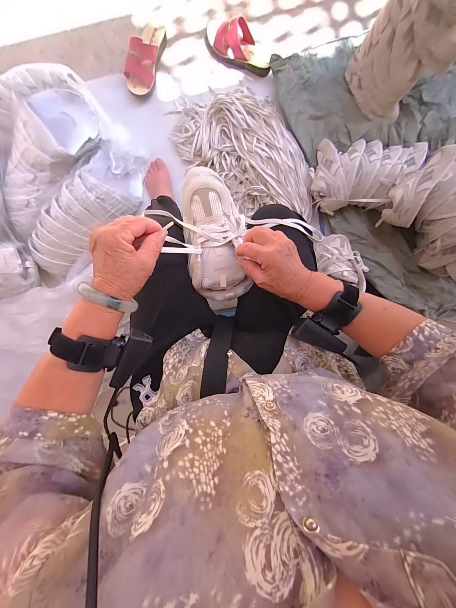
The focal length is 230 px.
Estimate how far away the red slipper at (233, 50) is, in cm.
73.4
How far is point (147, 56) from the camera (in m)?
0.678
